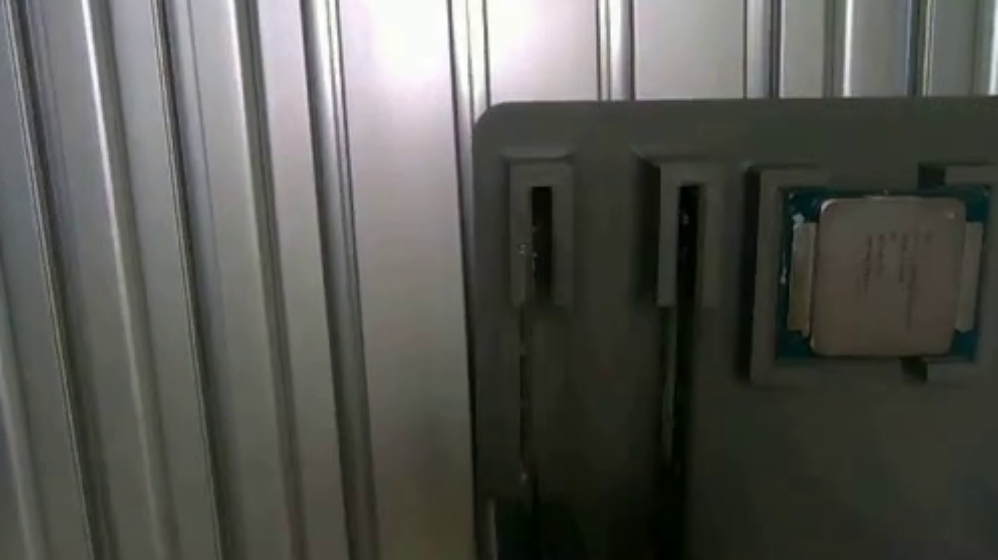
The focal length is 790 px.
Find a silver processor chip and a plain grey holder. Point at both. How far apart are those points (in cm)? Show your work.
Silver processor chip: at (884, 280), depth ≈ 20.2 cm
Plain grey holder: at (836, 474), depth ≈ 22.6 cm
Offset across the image ≈ 5.8 cm
Depth offset = 22.6 − 20.2 = 2.4 cm
Distance = √(offset across the image² + depth offset²) = √(5.8² + 2.4²) = 6.3 cm
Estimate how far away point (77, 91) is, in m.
0.218
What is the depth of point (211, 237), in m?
0.229
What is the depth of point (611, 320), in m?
0.218
